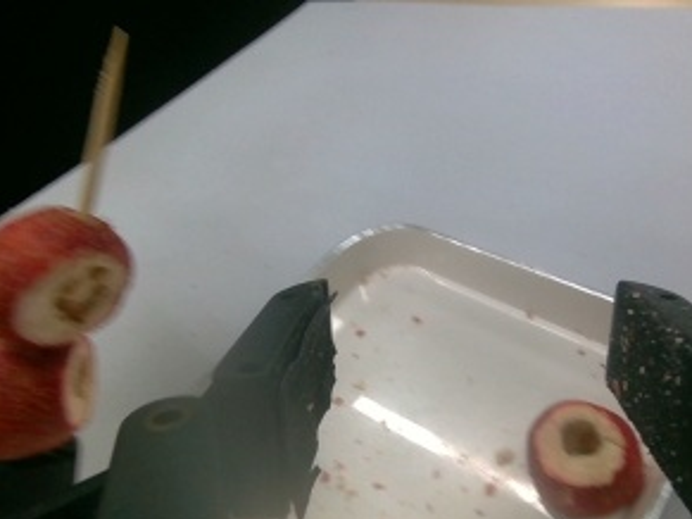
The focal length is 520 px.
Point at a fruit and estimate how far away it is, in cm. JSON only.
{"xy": [583, 458], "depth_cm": 13.3}
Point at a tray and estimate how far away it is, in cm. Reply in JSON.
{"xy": [472, 339], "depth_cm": 18.9}
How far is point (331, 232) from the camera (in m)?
0.262
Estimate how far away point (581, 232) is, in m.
0.212
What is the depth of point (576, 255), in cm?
20.4
